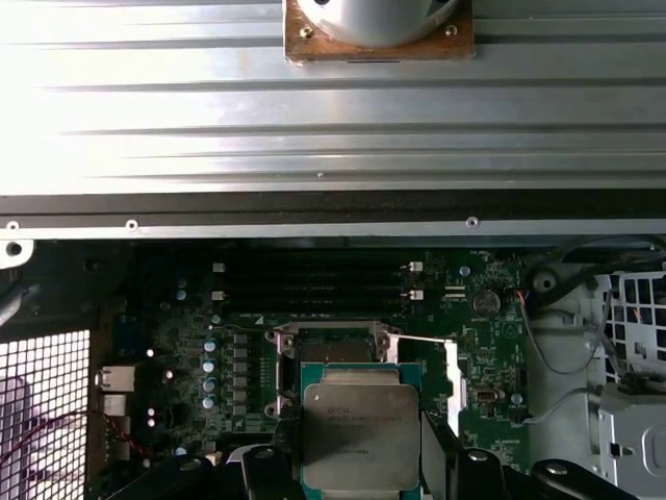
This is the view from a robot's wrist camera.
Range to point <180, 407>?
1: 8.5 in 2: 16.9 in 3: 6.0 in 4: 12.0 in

4: 12.0 in

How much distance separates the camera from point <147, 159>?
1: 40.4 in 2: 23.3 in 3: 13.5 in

3: 13.5 in

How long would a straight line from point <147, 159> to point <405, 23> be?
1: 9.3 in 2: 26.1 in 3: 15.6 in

1: 9.3 in

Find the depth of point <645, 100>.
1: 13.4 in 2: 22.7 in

1: 13.4 in

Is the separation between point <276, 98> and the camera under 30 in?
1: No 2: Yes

2: Yes

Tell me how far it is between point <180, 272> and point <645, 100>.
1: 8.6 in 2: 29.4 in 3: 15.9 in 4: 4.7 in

3: 15.9 in

